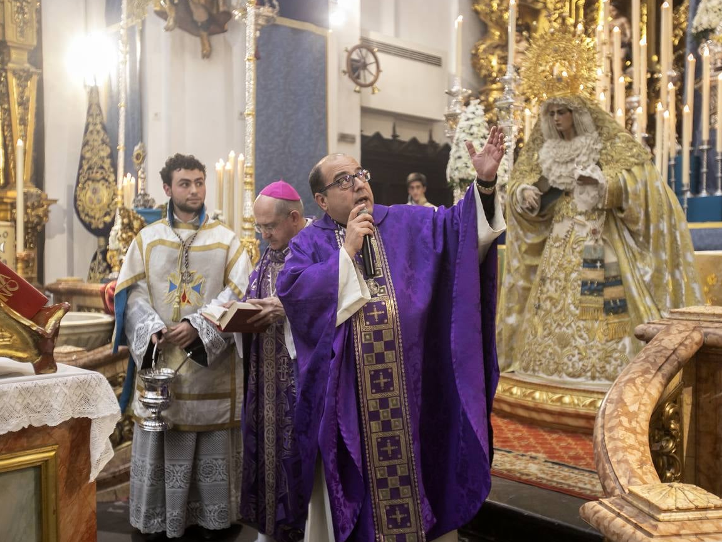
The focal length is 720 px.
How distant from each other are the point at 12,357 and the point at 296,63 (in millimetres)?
6564

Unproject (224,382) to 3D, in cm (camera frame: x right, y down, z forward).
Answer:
(-74, 60, 392)

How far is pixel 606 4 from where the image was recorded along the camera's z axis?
6.30m

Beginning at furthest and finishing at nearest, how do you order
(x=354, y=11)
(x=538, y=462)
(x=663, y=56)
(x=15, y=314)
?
(x=354, y=11) → (x=663, y=56) → (x=538, y=462) → (x=15, y=314)

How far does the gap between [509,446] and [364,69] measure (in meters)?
6.91

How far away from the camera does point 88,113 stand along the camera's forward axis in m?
8.43

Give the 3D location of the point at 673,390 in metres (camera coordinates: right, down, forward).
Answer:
(1.11, 0.42, 2.54)

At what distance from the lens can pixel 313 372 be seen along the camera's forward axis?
285 cm

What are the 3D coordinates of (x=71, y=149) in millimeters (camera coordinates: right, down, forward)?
(-3313, -1390, 8377)

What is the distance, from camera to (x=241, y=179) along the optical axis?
5.97 meters

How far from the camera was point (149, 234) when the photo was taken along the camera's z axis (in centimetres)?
395

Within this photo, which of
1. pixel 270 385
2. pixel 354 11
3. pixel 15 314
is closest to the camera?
pixel 15 314

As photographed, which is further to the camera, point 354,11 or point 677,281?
point 354,11

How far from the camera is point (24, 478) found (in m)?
2.62

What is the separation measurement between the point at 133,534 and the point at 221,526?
0.54 meters

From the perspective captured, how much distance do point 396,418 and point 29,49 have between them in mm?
7057

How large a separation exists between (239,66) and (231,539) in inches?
226

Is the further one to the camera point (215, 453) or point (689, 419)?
point (215, 453)

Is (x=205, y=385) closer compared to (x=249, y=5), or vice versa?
(x=205, y=385)

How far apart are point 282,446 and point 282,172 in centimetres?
526

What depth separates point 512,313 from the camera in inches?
229

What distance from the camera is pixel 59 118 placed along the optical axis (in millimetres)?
8311

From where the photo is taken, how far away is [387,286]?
2.83 m
